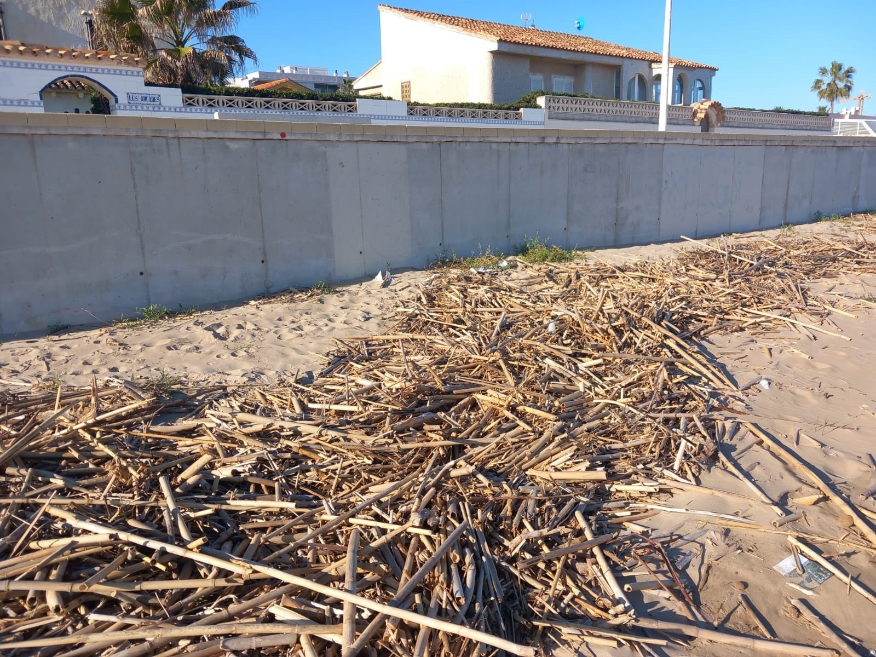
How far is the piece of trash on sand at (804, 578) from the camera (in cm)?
362.3
